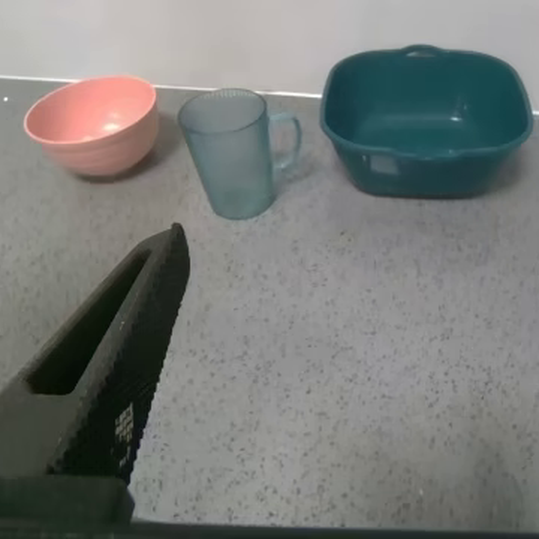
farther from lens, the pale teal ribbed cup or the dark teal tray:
dark teal tray
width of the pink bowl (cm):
14.1
